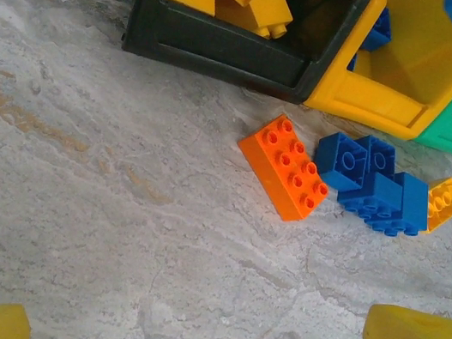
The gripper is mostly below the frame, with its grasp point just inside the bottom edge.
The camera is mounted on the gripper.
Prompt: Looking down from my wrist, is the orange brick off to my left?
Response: No

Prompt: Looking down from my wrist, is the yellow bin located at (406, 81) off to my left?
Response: No

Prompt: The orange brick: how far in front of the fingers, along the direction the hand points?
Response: About 135 mm

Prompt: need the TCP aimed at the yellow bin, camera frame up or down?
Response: Up

